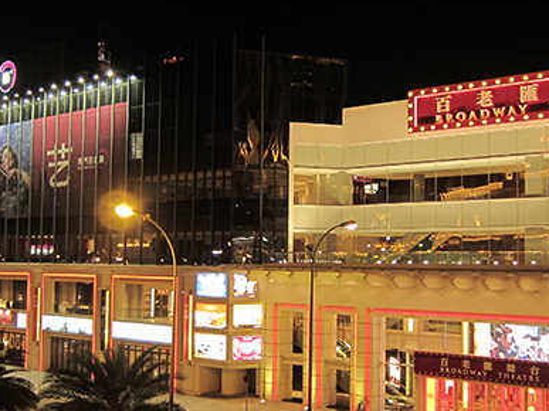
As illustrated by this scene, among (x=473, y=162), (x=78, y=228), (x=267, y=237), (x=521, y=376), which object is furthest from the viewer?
(x=78, y=228)

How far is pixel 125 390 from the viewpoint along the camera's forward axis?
23481 mm

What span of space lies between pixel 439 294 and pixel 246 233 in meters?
14.4

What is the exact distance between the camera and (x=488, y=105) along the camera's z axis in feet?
116

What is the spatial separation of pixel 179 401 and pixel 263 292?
773 cm

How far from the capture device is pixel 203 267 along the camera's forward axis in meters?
43.0

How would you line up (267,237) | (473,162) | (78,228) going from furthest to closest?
1. (78,228)
2. (267,237)
3. (473,162)

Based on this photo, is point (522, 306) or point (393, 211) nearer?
point (522, 306)

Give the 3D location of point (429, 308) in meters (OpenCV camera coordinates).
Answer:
(7.65, 5.09, 34.42)

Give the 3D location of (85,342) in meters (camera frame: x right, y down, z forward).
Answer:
(-12.93, 9.45, 49.95)

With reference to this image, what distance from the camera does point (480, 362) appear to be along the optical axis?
107 ft

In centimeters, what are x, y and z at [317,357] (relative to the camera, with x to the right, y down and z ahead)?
(235, 834, 3855)

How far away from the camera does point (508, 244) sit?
3512cm

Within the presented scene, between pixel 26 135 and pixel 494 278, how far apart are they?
42488 millimetres

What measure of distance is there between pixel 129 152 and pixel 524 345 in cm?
3096

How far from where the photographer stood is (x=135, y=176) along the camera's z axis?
50.9 meters

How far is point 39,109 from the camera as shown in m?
59.0

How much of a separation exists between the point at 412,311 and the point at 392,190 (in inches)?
313

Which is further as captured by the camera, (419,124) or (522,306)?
(419,124)

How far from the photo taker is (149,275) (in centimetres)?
4605

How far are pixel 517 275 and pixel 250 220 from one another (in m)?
18.3

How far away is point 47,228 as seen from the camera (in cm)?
5746

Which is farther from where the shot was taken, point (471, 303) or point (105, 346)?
point (105, 346)
